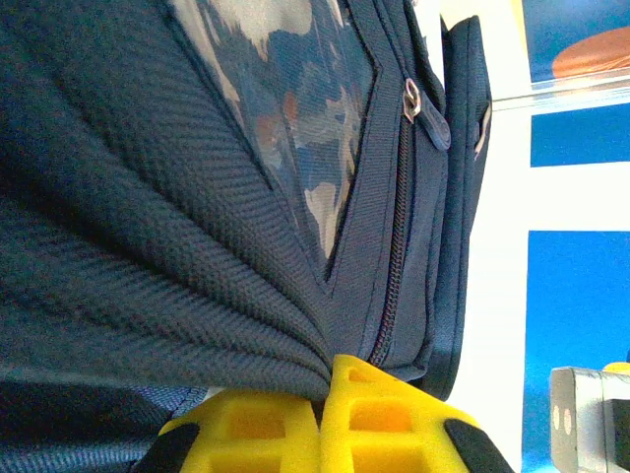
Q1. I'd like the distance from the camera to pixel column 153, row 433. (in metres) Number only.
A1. 0.086

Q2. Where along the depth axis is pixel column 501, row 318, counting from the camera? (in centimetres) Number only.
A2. 67.0

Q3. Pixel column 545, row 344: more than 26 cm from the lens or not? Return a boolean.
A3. true

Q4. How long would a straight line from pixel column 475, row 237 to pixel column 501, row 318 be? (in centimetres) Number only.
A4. 14.9

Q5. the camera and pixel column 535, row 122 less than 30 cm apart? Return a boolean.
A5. false

